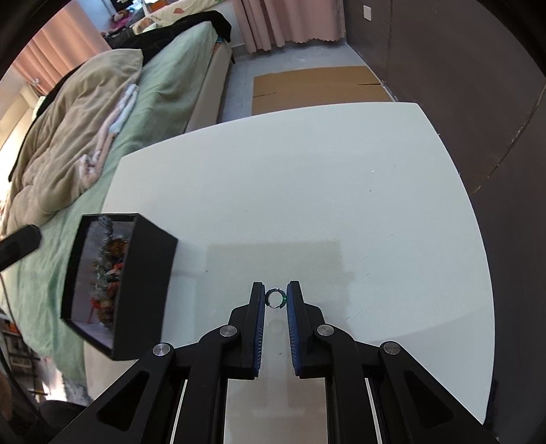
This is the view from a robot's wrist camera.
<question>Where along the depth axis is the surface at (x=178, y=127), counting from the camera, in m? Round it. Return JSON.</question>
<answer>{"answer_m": 0.52}</answer>
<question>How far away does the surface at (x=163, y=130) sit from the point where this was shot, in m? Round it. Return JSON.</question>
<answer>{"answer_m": 0.44}</answer>
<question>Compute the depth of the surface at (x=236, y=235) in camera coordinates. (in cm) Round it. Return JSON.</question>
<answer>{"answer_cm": 19}</answer>
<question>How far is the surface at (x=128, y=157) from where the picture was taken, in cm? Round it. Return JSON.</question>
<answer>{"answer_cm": 28}</answer>
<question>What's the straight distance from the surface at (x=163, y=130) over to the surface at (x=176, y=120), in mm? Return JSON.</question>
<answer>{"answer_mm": 81}</answer>
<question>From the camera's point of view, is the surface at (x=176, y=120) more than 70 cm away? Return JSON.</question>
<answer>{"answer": false}</answer>
